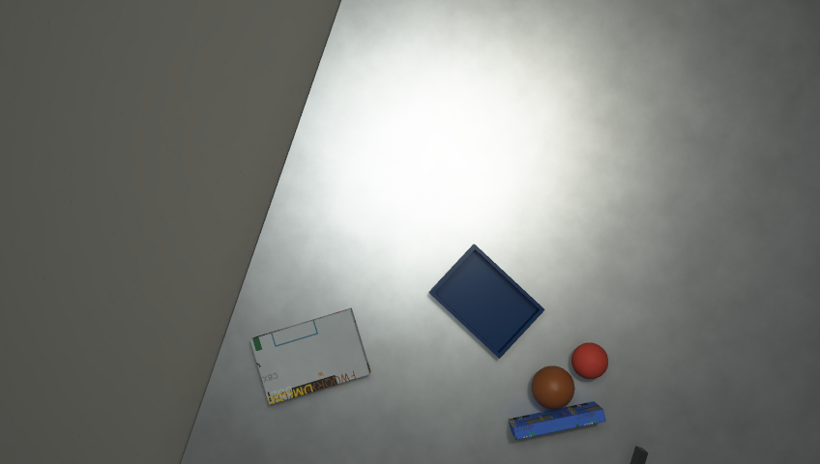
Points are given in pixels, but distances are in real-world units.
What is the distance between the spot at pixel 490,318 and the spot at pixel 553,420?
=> 13cm
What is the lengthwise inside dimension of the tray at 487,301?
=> 10cm
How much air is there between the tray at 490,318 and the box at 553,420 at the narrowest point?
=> 7cm
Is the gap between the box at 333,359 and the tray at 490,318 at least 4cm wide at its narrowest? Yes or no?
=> Yes
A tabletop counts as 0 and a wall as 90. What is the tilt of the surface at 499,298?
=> 0 deg
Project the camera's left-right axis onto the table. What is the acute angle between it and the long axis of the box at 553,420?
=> 12 deg
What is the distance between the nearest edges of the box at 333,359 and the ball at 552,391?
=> 18cm
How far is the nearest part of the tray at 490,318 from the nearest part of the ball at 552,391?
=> 4cm
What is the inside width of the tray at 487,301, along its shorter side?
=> 7cm
